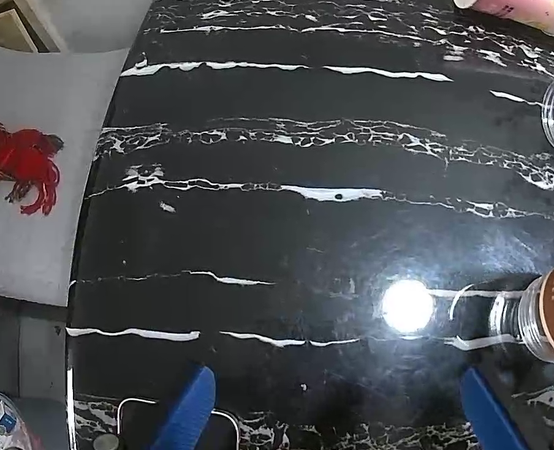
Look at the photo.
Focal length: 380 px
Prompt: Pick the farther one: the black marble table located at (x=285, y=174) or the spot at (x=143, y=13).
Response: the spot at (x=143, y=13)

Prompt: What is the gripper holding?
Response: Nothing

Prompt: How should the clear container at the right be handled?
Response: Grip its sides gently

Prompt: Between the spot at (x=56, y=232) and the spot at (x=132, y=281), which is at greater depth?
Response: the spot at (x=56, y=232)

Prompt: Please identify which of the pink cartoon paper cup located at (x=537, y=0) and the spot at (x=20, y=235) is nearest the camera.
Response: the pink cartoon paper cup located at (x=537, y=0)

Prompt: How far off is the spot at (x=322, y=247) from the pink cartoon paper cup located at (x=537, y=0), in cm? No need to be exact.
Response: 27 cm

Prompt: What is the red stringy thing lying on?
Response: A grey surface beside the table

